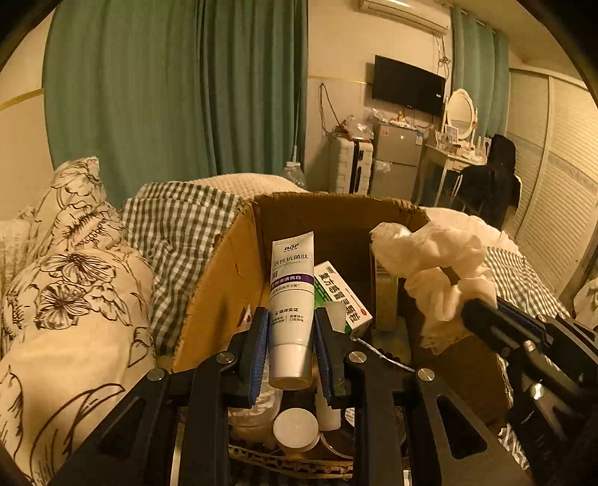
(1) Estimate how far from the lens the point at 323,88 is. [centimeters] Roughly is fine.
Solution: ~156 cm
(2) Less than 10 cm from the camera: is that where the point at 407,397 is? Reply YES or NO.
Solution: YES
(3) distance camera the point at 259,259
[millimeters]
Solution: ~326 mm
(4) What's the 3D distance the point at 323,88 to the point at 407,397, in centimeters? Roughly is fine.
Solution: ~212 cm
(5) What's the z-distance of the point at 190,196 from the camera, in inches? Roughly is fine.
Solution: ~17 in
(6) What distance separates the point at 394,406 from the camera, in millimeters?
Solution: ~53 mm
